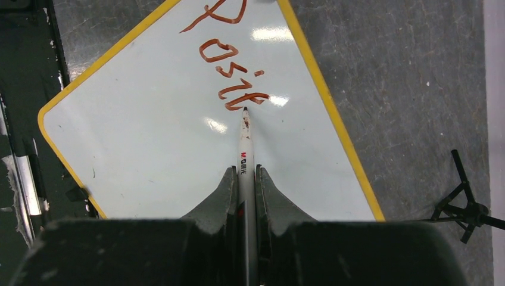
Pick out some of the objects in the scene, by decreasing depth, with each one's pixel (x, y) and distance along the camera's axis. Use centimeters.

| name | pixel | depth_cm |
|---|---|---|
| black tripod | [475, 214] | 41.3 |
| whiteboard with yellow frame | [150, 130] | 22.2 |

